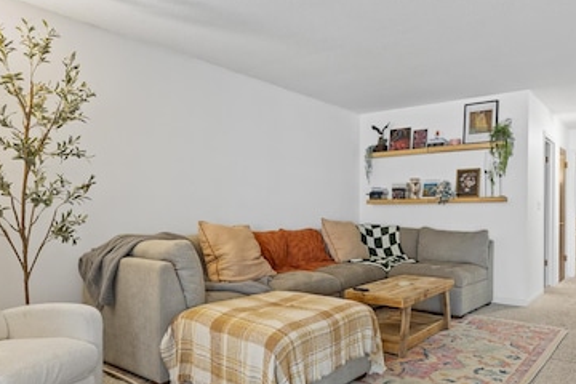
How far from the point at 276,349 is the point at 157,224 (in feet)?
6.65

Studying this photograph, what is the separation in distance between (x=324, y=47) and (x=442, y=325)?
2548mm

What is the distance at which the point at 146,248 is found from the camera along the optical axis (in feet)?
9.25

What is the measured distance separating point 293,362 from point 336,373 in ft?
1.41

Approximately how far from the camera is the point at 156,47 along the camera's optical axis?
3.79 m

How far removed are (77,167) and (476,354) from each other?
316cm

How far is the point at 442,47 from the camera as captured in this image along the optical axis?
3390 mm

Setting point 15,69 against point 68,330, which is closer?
point 68,330

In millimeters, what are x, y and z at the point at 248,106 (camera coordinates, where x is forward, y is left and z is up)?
(4449, 355, 839)

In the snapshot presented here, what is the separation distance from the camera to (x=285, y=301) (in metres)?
2.61

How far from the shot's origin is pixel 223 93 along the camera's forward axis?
4.23m

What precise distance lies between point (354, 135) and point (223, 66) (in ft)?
7.34

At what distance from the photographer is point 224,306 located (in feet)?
8.27

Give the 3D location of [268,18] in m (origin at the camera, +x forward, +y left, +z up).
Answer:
(3.08, 0.11, 1.18)

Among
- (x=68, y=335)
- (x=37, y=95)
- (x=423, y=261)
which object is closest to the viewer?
(x=68, y=335)

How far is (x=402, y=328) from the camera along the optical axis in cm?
286

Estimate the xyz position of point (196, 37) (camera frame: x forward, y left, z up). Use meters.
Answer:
(3.53, 0.68, 1.18)

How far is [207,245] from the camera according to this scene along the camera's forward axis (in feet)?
11.2

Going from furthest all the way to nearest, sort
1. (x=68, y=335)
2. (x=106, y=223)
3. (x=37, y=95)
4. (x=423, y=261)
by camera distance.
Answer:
(x=423, y=261) → (x=106, y=223) → (x=37, y=95) → (x=68, y=335)

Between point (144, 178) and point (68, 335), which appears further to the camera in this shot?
point (144, 178)

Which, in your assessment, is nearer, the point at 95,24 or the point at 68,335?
the point at 68,335

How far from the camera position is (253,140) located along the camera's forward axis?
14.7ft

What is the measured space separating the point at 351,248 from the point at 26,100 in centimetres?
307
